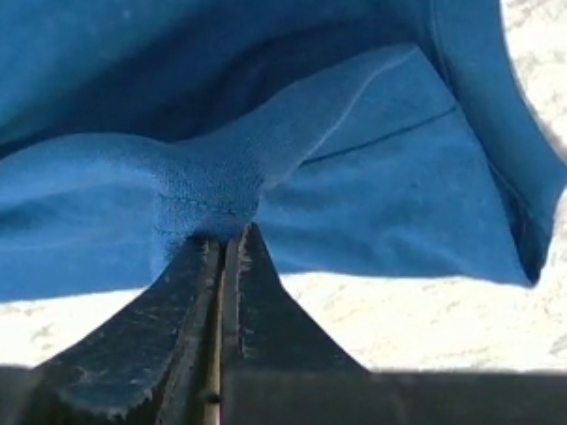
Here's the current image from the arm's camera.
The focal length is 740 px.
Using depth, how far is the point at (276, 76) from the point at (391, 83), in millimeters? The distance is about 43 mm.
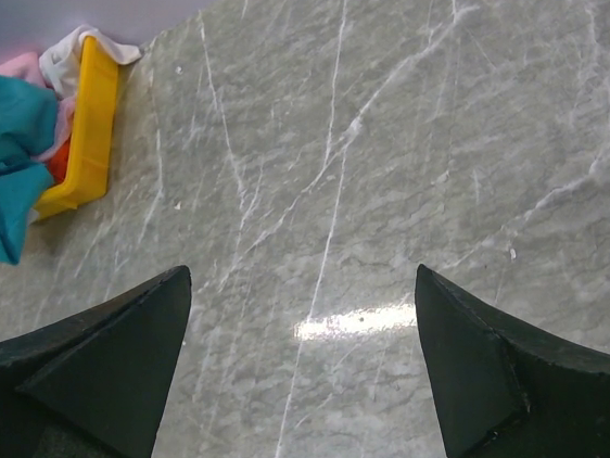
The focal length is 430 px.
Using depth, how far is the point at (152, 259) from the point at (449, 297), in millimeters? The distance is about 454 mm.
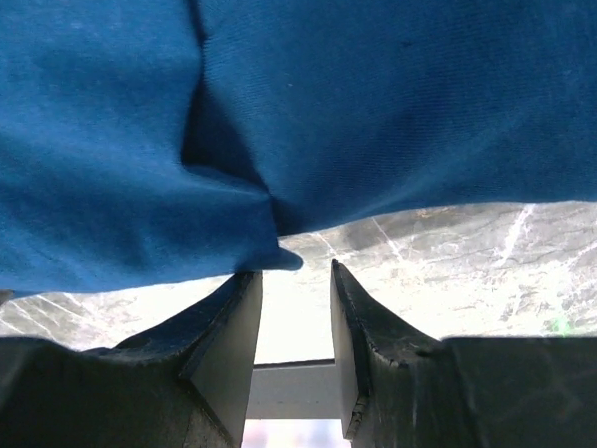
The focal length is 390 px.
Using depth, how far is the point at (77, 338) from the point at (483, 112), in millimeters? The distance is about 300 mm.
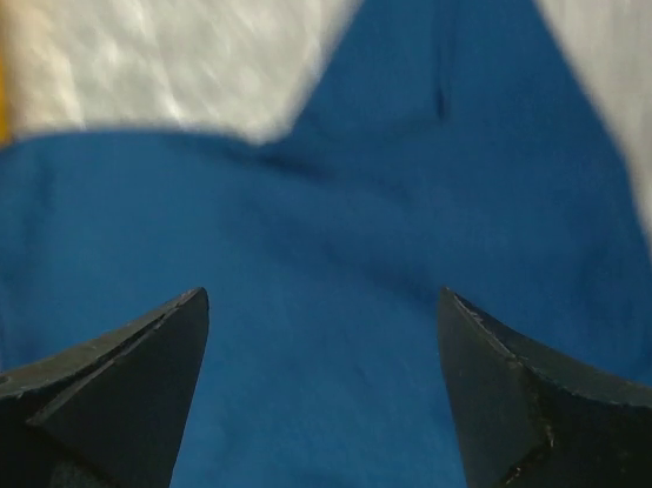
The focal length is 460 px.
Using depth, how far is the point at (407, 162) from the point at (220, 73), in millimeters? The distance is about 160 mm.
